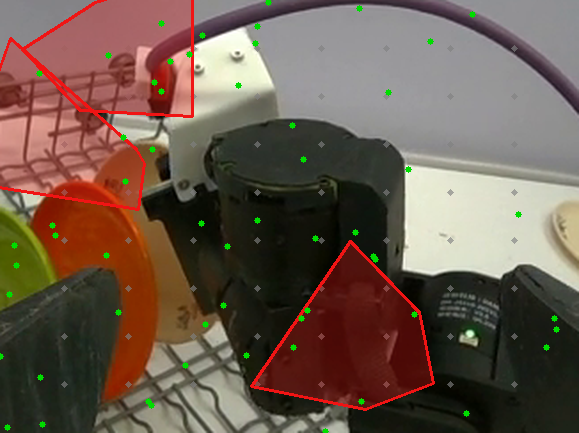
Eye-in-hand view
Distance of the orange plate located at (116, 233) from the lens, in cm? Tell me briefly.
Somewhere near 46.4 cm.
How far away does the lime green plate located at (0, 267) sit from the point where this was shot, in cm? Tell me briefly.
Depth: 45.3 cm.
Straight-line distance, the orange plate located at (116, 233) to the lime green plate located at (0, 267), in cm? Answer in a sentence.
It's about 7.4 cm.
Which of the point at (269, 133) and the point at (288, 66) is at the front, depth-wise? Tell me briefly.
The point at (269, 133).
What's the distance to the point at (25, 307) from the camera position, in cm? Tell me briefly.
Approximately 11.9 cm.
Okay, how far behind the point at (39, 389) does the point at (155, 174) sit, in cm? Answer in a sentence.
The point at (155, 174) sits 39.3 cm further back.
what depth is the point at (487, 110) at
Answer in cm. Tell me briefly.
About 87.6 cm.
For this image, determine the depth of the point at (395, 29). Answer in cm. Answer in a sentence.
The camera is 76.5 cm from the point at (395, 29).
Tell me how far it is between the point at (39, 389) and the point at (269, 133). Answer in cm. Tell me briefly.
Around 17.1 cm.
